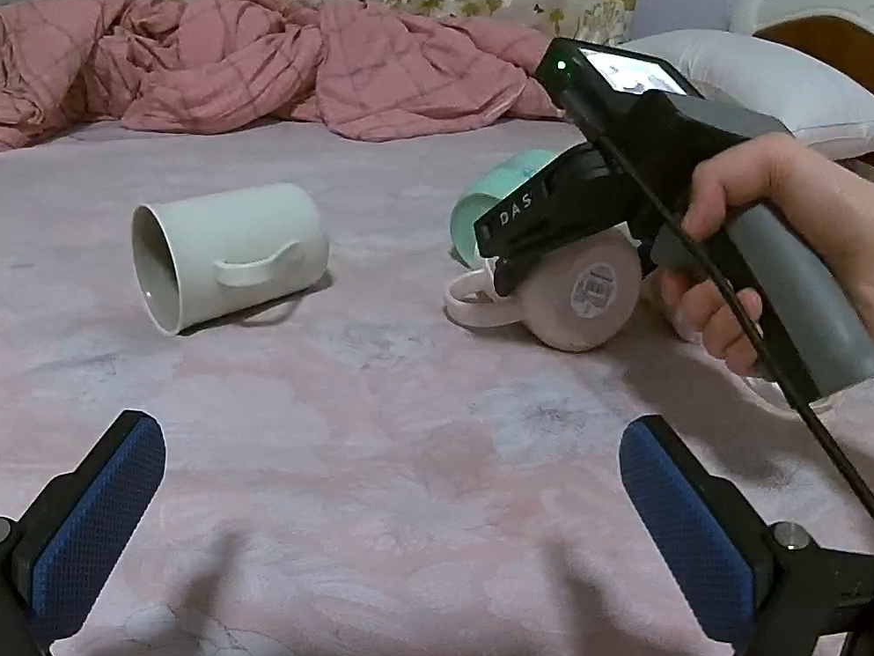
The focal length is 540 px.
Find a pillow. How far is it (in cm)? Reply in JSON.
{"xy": [761, 86], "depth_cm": 75.7}
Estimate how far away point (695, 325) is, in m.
0.196
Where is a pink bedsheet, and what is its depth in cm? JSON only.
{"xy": [356, 518], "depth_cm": 18.3}
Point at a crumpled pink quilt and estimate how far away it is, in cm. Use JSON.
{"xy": [216, 69], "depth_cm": 91.0}
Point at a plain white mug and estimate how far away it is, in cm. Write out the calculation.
Position in the image: (233, 254)
Edges: (216, 193), (246, 310)
Size in pixels = sqrt((246 - 216)^2 + (310 - 193)^2) = 121 px
Actual size ≈ 7.2 cm
Depth = focal length * actual size / size in pixels = 540 * 7.2 / 121 = 32.1 cm
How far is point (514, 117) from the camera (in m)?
1.130
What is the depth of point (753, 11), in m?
1.189
